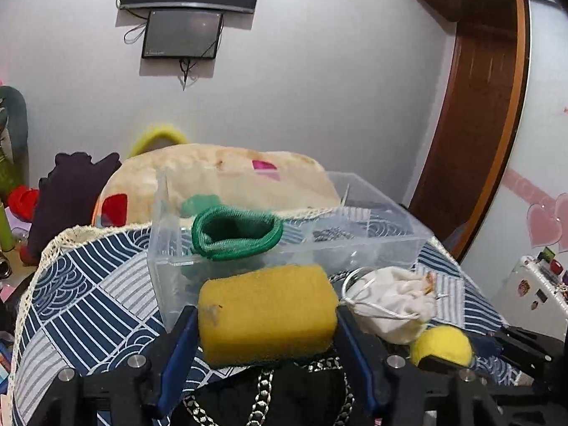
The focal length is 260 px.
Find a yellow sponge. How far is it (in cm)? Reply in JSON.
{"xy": [268, 314], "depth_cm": 10.3}
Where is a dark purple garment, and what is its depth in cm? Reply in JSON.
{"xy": [70, 191], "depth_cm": 50.8}
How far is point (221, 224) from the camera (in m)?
0.156
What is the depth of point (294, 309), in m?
0.107
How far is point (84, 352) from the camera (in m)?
0.154
